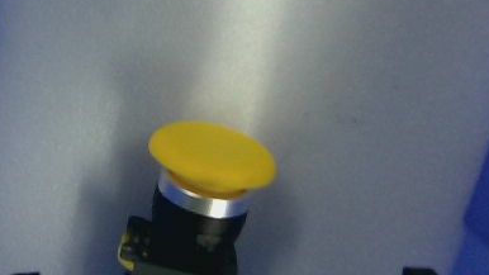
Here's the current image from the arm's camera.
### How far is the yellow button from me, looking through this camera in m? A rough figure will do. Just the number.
0.19

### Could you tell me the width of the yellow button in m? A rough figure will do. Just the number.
0.04

